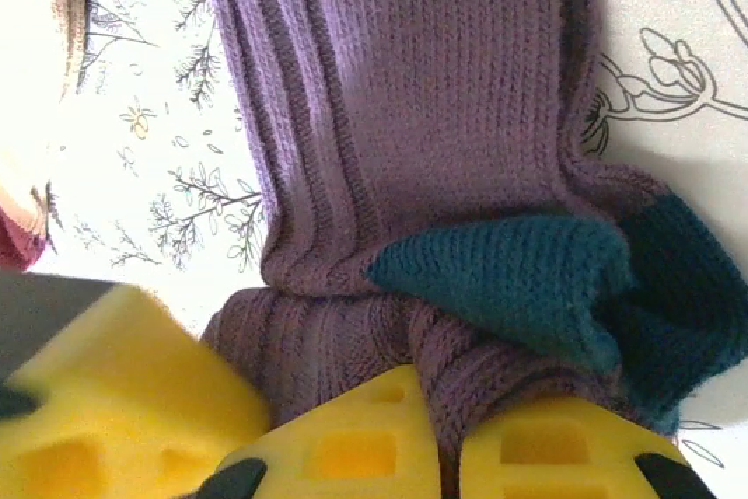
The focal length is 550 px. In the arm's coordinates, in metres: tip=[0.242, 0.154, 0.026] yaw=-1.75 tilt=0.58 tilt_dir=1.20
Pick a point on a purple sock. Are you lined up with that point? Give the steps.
Purple sock: pixel (411, 60)
Where the gripper would land: (500, 336)
Gap right in the picture ≈ -0.011 m
Gap up in the picture ≈ 0.054 m
Picture right, in the arm's axes = (cos(yaw), sin(yaw)) = (cos(-1.75), sin(-1.75)) = (-0.178, -0.984)
Picture up, in the arm's axes = (-sin(yaw), cos(yaw)) = (0.984, -0.178)
Move = gap right × picture right + gap up × picture up = -0.011 × (-0.178, -0.984) + 0.054 × (0.984, -0.178) = (0.055, 0.001) m
New position = tip + move = (0.242, 0.154) + (0.055, 0.001) = (0.297, 0.155) m
Length of the move = √(0.055² + 0.001²) = 0.055 m
Lined up (within 0.02 m)? 0.055 ≥ 0.02, so no
